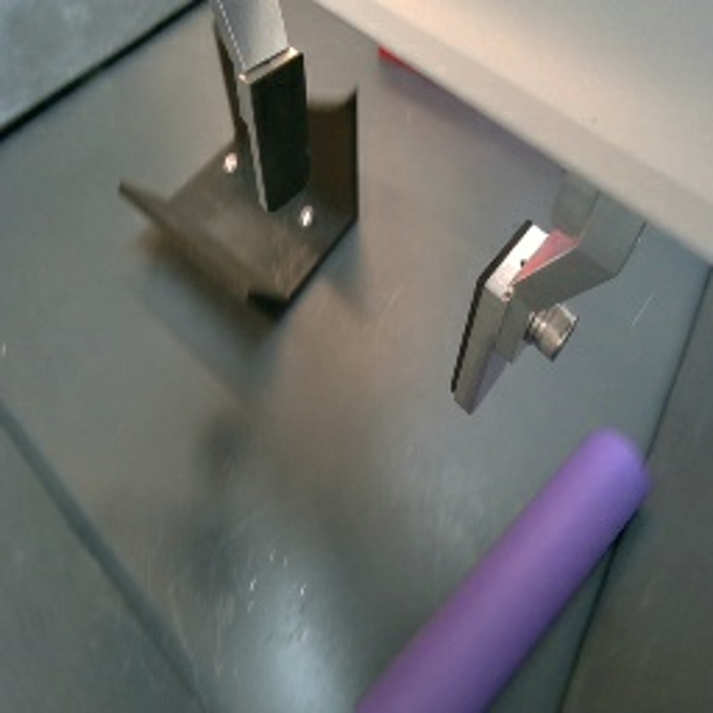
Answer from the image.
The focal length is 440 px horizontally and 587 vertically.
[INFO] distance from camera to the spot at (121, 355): 27 centimeters
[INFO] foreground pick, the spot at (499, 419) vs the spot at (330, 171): The spot at (499, 419)
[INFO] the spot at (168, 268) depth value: 30 centimeters
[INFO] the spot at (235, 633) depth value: 20 centimeters
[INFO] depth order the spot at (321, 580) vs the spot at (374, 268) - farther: The spot at (374, 268)
